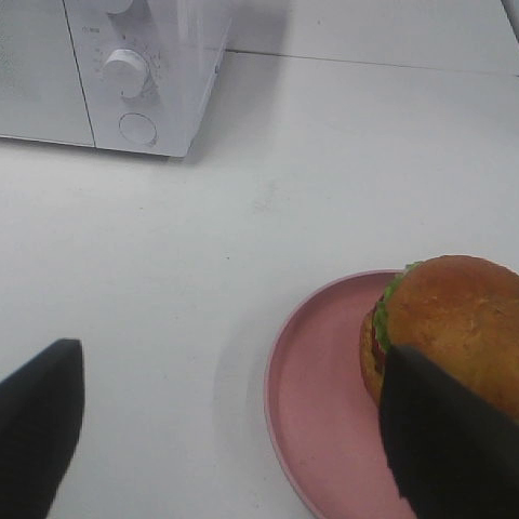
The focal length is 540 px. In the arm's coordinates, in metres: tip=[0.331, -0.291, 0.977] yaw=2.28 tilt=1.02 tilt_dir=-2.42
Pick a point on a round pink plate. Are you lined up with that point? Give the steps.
Round pink plate: pixel (319, 400)
Spot straight below the gripper: below the picture
Gap right in the picture ≈ 0.057 m
Gap up in the picture ≈ 0.089 m
Picture right, in the arm's axes = (cos(yaw), sin(yaw)) = (cos(2.28), sin(2.28)) = (-0.651, 0.759)
Picture up, in the arm's axes = (-sin(yaw), cos(yaw)) = (-0.759, -0.651)
Move = gap right × picture right + gap up × picture up = 0.057 × (-0.651, 0.759) + 0.089 × (-0.759, -0.651) = (-0.105, -0.015) m
Goal = tip + move = (0.331, -0.291) + (-0.105, -0.015) = (0.226, -0.306) m
Distance to move = √((-0.105)² + (-0.015)²) = 0.106 m
Lined up (within 0.02 m)? 0.106 ≥ 0.02, so no
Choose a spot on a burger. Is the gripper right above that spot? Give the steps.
Burger: pixel (463, 330)
Spot straight below the gripper: below the picture
Gap right in the picture ≈ 0.119 m
Gap up in the picture ≈ 0.086 m
Picture right, in the arm's axes = (cos(yaw), sin(yaw)) = (cos(2.28), sin(2.28)) = (-0.651, 0.759)
Picture up, in the arm's axes = (-sin(yaw), cos(yaw)) = (-0.759, -0.651)
Move = gap right × picture right + gap up × picture up = 0.119 × (-0.651, 0.759) + 0.086 × (-0.759, -0.651) = (-0.143, 0.034) m
Goal = tip + move = (0.331, -0.291) + (-0.143, 0.034) = (0.188, -0.257) m
Distance to move = √((-0.143)² + 0.034²) = 0.147 m
Lined up (within 0.02 m)? 0.147 ≥ 0.02, so no
